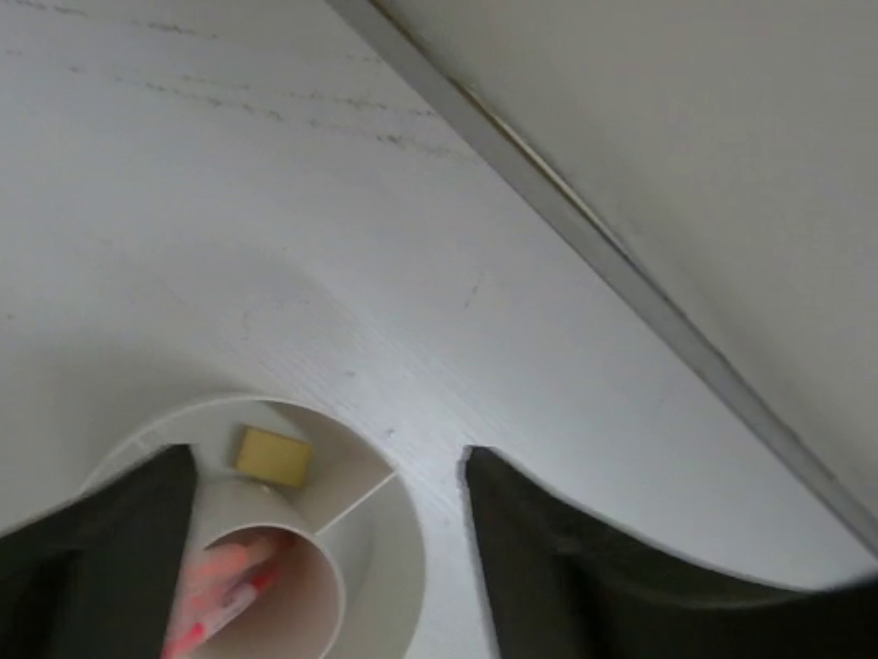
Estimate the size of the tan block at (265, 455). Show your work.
True span ≈ 3.3 cm
Endpoints: (240, 448), (308, 468)
Span in pixels = √((308 - 240)² + (468 - 448)²) = 71 px
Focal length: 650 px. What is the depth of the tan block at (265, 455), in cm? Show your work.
Distance from the camera = focal length × true span / span in pixels = 650 × 3.3 / 71 = 30.2 cm
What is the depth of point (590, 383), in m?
0.40
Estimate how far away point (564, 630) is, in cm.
8.0
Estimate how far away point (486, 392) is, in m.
0.38
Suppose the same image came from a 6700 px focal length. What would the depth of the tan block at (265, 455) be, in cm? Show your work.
Distance from the camera = focal length × true span / span in pixels = 6700 × 3.3 / 71 = 311.4 cm
